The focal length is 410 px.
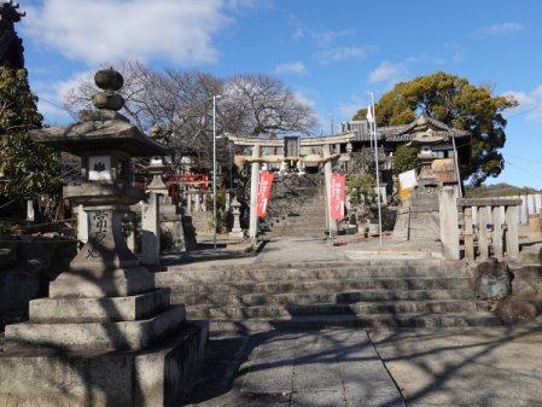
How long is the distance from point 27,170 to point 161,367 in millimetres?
7245

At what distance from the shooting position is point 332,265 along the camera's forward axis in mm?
8669

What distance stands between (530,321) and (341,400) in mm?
4410

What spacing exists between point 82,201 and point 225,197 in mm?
19459

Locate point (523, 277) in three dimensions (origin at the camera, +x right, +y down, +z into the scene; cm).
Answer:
(432, 126, 685)

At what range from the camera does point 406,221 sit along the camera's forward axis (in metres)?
15.3

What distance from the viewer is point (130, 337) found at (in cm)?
385

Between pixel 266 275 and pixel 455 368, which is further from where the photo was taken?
pixel 266 275

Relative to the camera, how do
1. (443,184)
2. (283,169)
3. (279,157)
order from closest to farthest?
(443,184) → (279,157) → (283,169)

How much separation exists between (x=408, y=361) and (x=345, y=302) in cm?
281

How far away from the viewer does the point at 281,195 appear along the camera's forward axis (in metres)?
30.5

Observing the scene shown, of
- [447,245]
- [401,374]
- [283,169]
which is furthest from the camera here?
[283,169]

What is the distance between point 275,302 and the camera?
734cm

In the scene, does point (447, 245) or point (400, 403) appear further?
point (447, 245)

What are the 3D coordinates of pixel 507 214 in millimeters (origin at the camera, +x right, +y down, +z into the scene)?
(5141, 235, 8699)

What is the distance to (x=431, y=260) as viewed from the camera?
28.3 ft

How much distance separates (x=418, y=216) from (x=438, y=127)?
11.5m

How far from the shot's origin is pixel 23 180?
29.0 feet

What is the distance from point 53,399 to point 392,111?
34.7m

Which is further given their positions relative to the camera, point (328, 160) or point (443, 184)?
point (328, 160)

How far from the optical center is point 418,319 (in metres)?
6.32

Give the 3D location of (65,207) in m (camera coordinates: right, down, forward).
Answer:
(-7.34, 0.12, 15.29)

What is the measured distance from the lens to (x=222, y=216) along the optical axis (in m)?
22.9
